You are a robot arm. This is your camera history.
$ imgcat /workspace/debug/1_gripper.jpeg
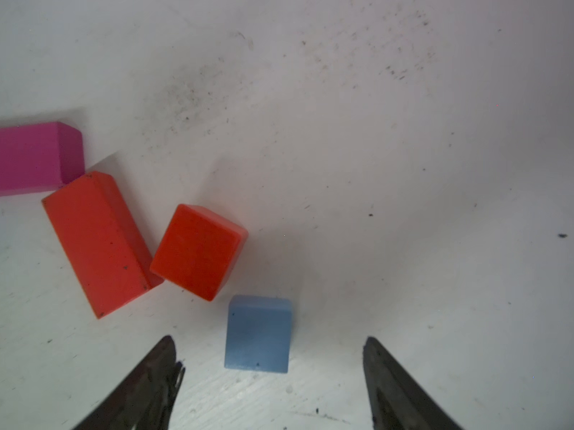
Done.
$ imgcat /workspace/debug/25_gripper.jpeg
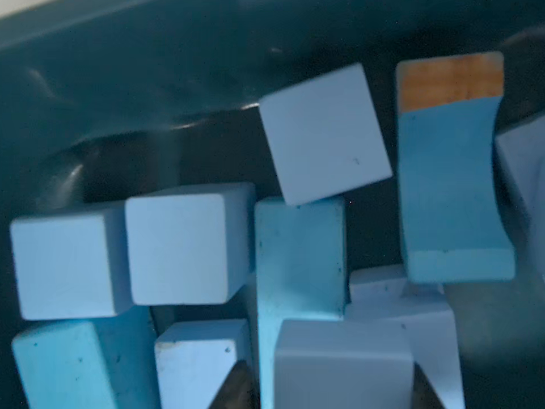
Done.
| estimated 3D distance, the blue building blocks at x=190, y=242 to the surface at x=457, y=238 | 0.076 meters |
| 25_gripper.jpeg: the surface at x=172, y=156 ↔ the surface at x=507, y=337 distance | 0.131 meters |
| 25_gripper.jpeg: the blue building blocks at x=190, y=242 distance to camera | 0.116 meters |
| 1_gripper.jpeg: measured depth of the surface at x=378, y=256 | 0.132 meters |
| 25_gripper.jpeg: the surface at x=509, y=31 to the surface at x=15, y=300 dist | 0.181 meters |
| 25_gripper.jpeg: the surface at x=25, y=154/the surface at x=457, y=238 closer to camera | the surface at x=457, y=238 |
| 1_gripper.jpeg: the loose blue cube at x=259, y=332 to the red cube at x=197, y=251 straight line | 0.047 meters |
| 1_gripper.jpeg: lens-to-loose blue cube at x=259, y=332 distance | 0.114 meters |
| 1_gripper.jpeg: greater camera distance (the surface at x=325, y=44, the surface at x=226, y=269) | the surface at x=325, y=44 |
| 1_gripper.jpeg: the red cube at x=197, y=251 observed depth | 0.103 meters |
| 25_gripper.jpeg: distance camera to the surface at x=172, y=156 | 0.143 meters |
